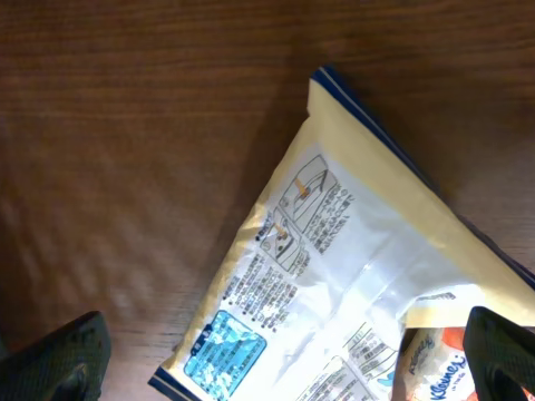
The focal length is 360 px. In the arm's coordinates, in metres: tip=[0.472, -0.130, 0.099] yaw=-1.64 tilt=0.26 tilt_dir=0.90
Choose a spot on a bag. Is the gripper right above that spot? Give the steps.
Bag: pixel (357, 262)
Spot straight below the gripper: (317, 241)
Offset right in the picture ~ 0.016 m
Offset up in the picture ~ -0.003 m
Picture right, in the arm's axes = (cos(yaw), sin(yaw)) = (cos(-1.64), sin(-1.64)) = (-0.069, -0.998)
Picture up, in the arm's axes = (-sin(yaw), cos(yaw)) = (0.998, -0.069)
Move = offset right * picture right + offset up * picture up = 0.016 * (-0.069, -0.998) + (-0.003) * (0.998, -0.069) = (-0.004, -0.016) m
Goal = tip + move = (0.472, -0.130) + (-0.004, -0.016) = (0.468, -0.146) m
Length of the move = sqrt((-0.004)**2 + (-0.016)**2) = 0.016 m
Lined up (within 0.02 m)? 0.016 < 0.02, so yes
